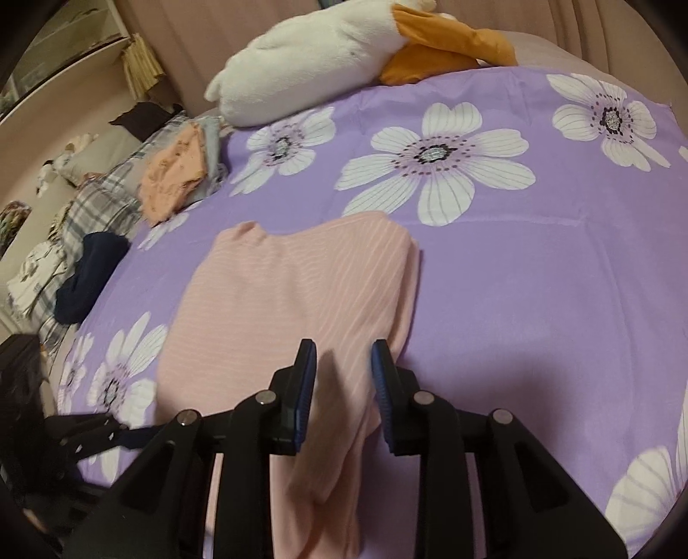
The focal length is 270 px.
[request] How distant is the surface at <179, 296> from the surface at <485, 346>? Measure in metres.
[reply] 0.329
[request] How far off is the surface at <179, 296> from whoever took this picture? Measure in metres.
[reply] 0.287
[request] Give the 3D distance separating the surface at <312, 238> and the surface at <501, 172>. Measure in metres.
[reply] 0.198
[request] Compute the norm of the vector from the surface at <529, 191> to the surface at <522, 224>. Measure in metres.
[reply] 0.049
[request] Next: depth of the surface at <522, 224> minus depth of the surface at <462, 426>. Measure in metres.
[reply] 0.104
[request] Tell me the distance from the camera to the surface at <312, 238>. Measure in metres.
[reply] 0.200
